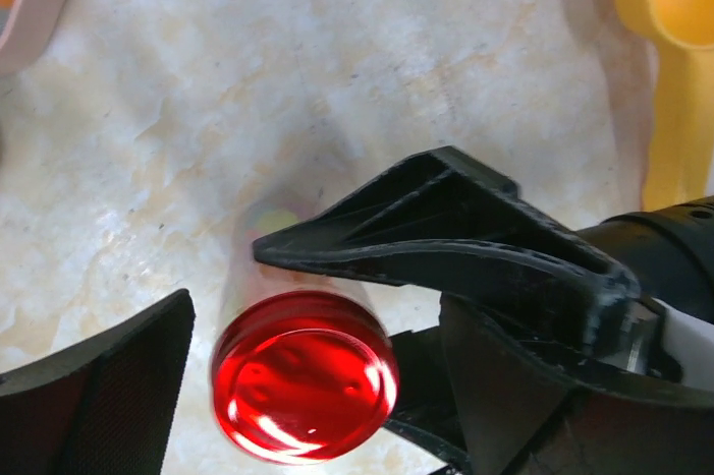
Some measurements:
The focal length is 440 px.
fingertip distance (the red lid) (cm): 2.6
lateral correction for the yellow scoop: right
depth at the yellow scoop (cm): 20.1
